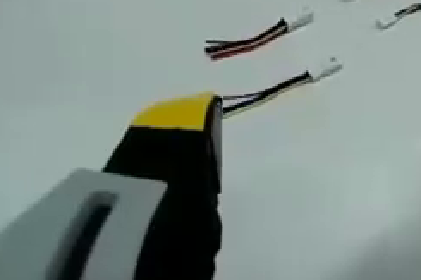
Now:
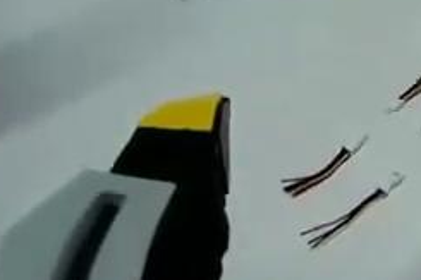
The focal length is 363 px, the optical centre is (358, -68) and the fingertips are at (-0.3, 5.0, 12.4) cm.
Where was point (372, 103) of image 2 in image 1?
out of view
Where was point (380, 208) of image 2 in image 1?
[304, 92]
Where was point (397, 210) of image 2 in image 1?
[325, 98]
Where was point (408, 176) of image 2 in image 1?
[346, 66]
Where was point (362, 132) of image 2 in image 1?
[308, 8]
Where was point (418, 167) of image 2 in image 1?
[362, 61]
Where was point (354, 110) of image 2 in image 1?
out of view
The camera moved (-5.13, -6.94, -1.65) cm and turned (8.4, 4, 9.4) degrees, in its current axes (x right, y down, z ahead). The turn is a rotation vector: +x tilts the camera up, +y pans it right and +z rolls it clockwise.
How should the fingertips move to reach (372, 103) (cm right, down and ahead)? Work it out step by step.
Same point in image 1: out of view, so can't triangulate
Estimated depth ≈ 34.4 cm
Right of the camera ≈ 1.4 cm
Down from the camera ≈ 17.6 cm
Offset = (right, down, depth) - fingertips = (1.4, 17.6, 34.4) - (-0.3, 5.0, 12.4) = (1.7, 12.6, 22.0) cm
Would closing now pinch that exact spot? no
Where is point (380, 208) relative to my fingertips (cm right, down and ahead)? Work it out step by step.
Same point in image 1: (304, 92)
Lens distortion: too large to triangulate
Estimated depth ≈ 23.1 cm
Right of the camera ≈ 1.8 cm
Down from the camera ≈ 22.3 cm
Offset = (right, down, depth) - fingertips = (1.8, 22.3, 23.1) - (-0.3, 5.0, 12.4) = (2.1, 17.3, 10.7) cm
Would closing now pinch that exact spot? no
